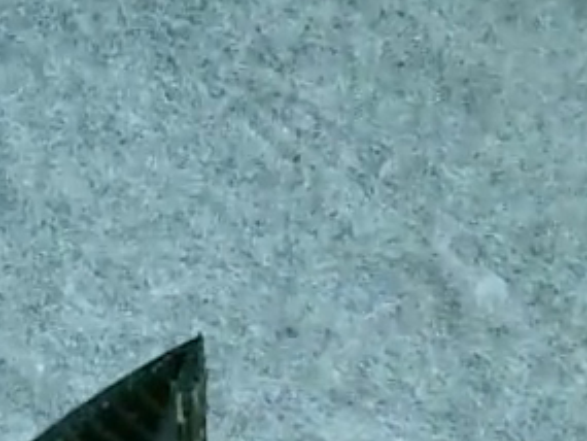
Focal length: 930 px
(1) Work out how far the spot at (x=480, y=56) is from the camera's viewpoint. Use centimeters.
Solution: The depth is 23 cm.
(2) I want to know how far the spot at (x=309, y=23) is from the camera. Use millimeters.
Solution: 223 mm, roughly.
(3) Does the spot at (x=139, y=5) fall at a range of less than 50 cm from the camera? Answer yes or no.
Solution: yes
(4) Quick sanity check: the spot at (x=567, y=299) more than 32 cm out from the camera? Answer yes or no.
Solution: no
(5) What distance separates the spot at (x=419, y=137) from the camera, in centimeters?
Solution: It's roughly 23 cm from the lens.
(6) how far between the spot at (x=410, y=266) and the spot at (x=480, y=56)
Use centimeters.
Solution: They're about 5 cm apart.
